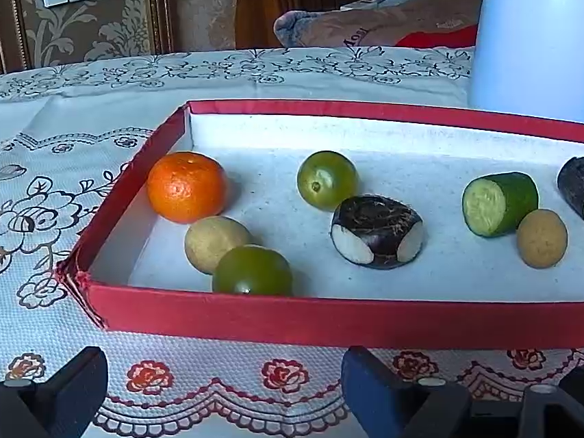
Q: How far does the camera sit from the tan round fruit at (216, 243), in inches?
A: 8.9in
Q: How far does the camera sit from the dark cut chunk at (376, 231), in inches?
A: 8.8in
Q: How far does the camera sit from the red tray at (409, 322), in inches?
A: 7.1in
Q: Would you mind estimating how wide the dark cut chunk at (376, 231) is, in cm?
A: 4.4cm
